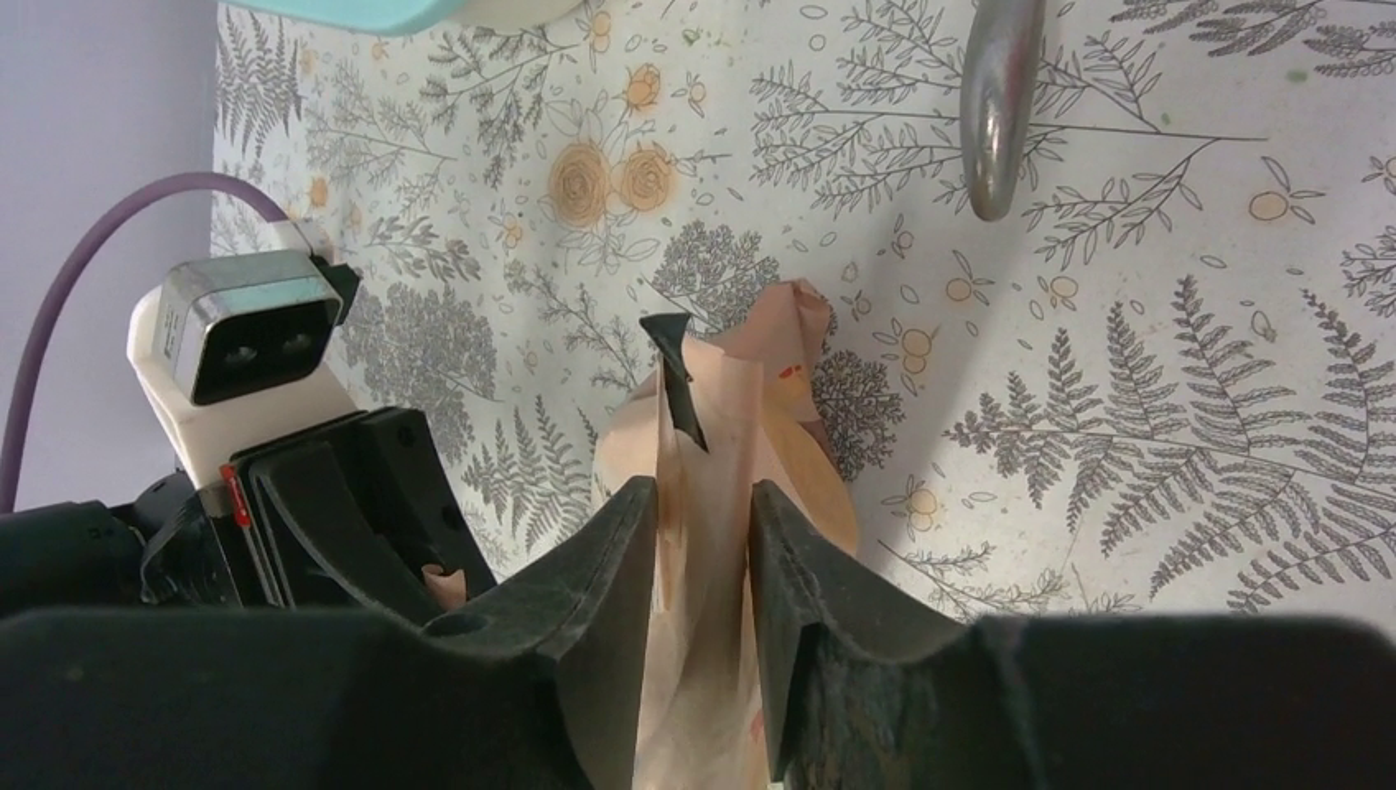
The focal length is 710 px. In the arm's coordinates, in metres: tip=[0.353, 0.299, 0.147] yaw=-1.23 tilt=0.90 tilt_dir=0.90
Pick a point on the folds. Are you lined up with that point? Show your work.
Folds: pixel (725, 412)
Where the gripper would land if it went straight down: (916, 404)
Gap right in the image ≈ 0.017 m (as if seen from straight overhead; perspective puts the point's pixel left of the landing spot)
Gap up in the image ≈ 0.021 m
Image right, in the arm's axes = (cos(yaw), sin(yaw)) = (cos(-1.23), sin(-1.23)) = (0.334, -0.942)
Image up, in the arm's axes = (-sin(yaw), cos(yaw)) = (0.942, 0.334)
Move = gap right * image right + gap up * image up = 0.017 * (0.334, -0.942) + 0.021 * (0.942, 0.334) = (0.025, -0.009) m
New position = tip + move = (0.353, 0.299) + (0.025, -0.009) = (0.378, 0.290) m
Length of the move = sqrt(0.025^2 + (-0.009)^2) = 0.027 m
Lined up (within 0.02 m)? 0.027 >= 0.02, so no
